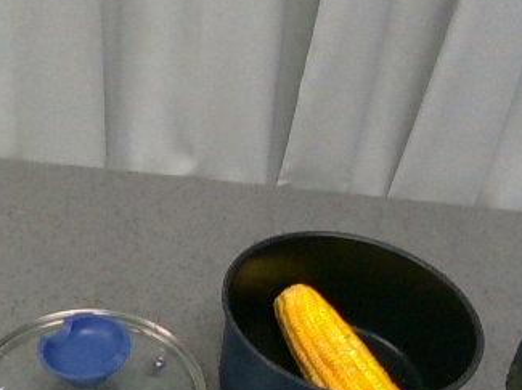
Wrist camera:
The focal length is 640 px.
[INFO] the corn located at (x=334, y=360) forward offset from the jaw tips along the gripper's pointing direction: 243 mm
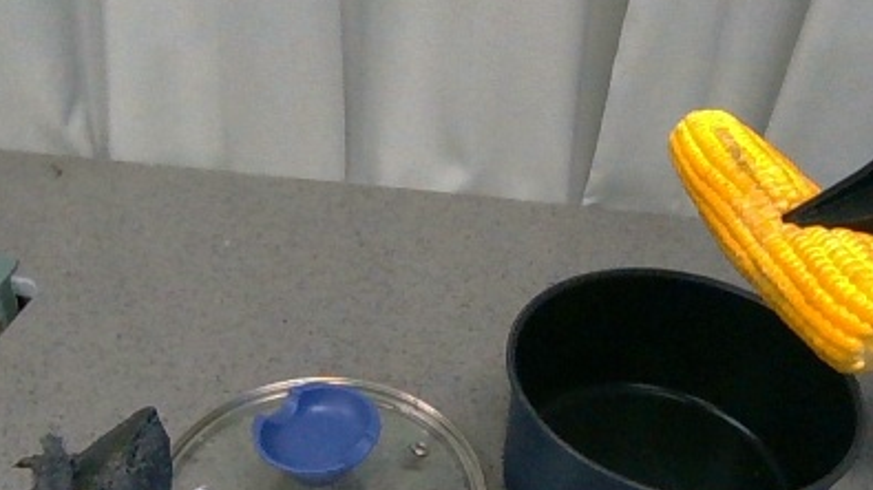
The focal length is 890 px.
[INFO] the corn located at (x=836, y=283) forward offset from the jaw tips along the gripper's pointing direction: 199 mm
